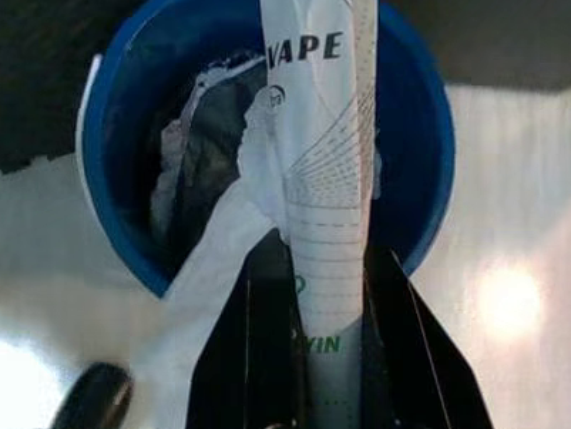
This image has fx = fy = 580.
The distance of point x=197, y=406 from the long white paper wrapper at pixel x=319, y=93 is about 1.6 in.
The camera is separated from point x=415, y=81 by 19.9 in.
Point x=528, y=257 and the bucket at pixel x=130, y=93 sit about 23.0 in from each other.
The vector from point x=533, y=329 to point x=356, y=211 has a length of 32.0 in.
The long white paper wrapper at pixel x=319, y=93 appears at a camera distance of 2.9 in.
